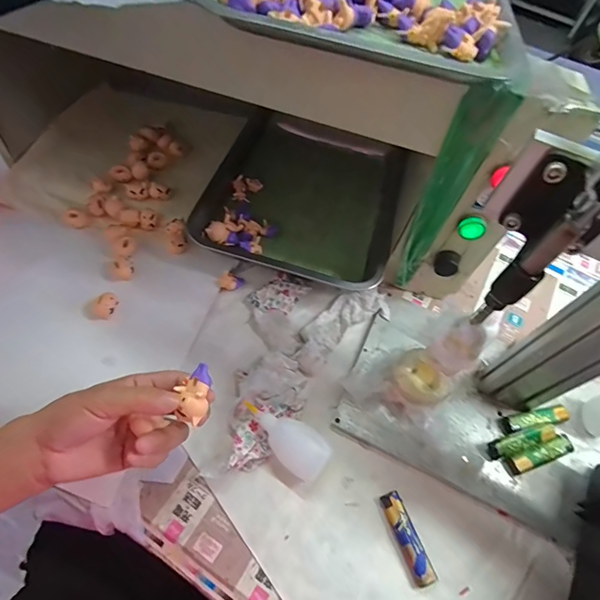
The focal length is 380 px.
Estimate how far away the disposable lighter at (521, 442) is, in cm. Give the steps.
Edge pixels: (486, 453), (556, 428)
Actual size ≈ 8.2 cm
Apparent size = √((556 - 486)² + (453 - 428)²) = 74 px
Distance from the camera = focal length · actual size / apparent size = 380 · 8.2 / 74 = 42.1 cm
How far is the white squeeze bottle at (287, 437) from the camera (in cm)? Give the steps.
Edge pixels: (243, 401), (321, 472)
Actual size ≈ 11.1 cm
Apparent size = √((321 - 243)² + (472 - 401)²) = 105 px
Distance from the camera = focal length · actual size / apparent size = 380 · 11.1 / 105 = 40.2 cm
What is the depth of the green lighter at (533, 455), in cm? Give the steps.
Edge pixels: (506, 469), (571, 442)
Actual size ≈ 7.8 cm
Apparent size = √((571 - 506)² + (469 - 442)²) = 70 px
Distance from the camera = focal length · actual size / apparent size = 380 · 7.8 / 70 = 42.3 cm
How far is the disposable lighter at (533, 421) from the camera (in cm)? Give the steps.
Edge pixels: (499, 426), (569, 412)
Actual size ≈ 8.3 cm
Apparent size = √((569 - 499)² + (426 - 412)²) = 71 px
Distance from the camera = focal length · actual size / apparent size = 380 · 8.3 / 71 = 44.4 cm
